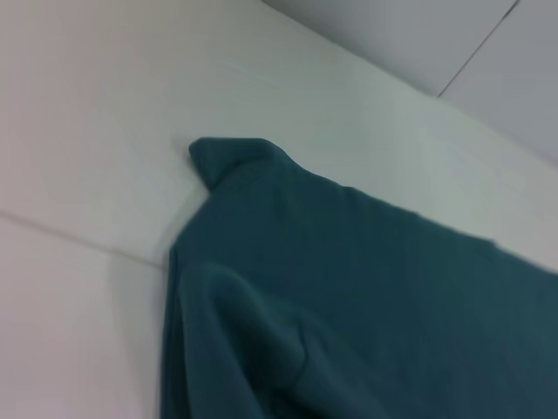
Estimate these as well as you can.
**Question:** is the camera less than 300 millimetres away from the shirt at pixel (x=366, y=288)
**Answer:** no

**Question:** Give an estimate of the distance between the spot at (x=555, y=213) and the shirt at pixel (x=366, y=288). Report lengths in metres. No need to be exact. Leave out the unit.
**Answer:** 0.50

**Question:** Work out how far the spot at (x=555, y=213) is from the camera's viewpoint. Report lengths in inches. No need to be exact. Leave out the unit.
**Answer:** 31

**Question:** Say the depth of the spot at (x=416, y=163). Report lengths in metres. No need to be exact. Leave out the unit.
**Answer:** 0.63

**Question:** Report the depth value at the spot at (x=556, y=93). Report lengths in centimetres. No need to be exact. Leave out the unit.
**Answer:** 87

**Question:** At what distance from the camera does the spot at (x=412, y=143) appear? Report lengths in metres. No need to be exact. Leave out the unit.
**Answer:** 0.67

